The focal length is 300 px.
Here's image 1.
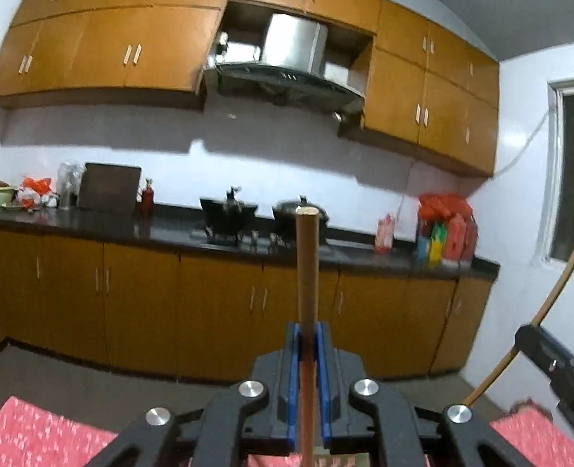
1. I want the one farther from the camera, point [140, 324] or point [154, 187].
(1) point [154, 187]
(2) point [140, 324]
1
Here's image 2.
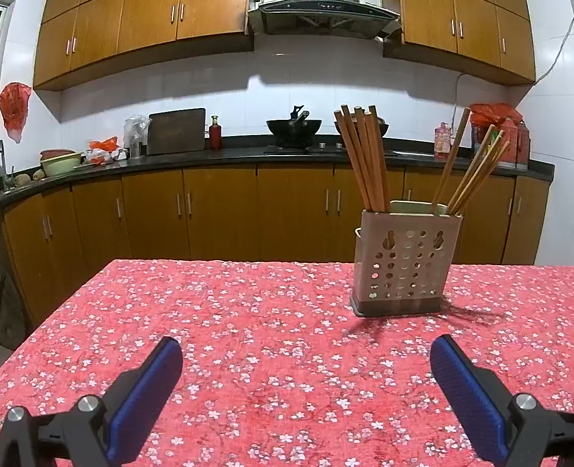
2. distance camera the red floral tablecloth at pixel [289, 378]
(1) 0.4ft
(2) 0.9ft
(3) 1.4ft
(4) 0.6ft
2
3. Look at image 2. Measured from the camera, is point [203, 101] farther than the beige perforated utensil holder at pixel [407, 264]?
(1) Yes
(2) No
1
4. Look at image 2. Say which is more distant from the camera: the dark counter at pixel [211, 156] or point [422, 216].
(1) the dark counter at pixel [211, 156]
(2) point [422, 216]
1
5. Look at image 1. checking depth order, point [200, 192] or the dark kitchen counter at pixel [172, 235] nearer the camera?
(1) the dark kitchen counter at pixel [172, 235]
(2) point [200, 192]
1
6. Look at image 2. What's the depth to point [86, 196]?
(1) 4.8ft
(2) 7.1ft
1
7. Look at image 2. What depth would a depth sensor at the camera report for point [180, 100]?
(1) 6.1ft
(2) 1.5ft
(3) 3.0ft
1
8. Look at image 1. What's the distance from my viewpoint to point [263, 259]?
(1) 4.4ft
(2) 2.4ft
1
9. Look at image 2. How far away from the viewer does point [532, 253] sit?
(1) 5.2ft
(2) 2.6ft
1
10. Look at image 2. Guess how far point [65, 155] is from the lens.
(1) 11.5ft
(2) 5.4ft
2
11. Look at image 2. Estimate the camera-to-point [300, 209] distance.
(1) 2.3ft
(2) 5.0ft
2
